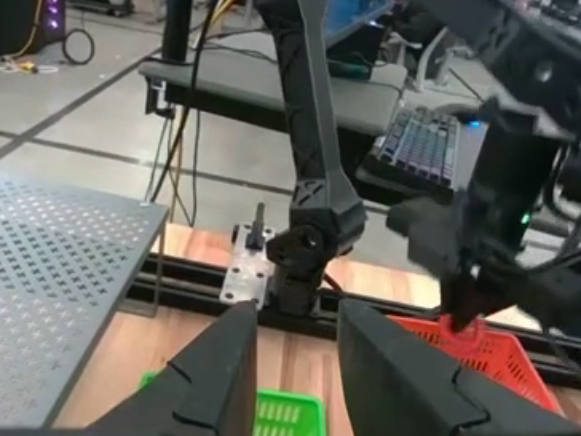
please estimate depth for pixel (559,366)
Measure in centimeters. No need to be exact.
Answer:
Maybe 61 centimeters.
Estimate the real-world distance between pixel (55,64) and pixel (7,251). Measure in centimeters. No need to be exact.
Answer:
The distance is about 410 centimeters.
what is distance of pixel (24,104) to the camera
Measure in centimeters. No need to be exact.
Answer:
Its depth is about 318 centimeters.
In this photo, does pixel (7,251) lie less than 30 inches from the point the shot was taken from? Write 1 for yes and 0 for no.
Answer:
1
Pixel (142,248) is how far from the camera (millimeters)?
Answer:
Roughly 437 millimeters from the viewpoint.
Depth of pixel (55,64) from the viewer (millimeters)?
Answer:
Its depth is about 3944 millimeters.
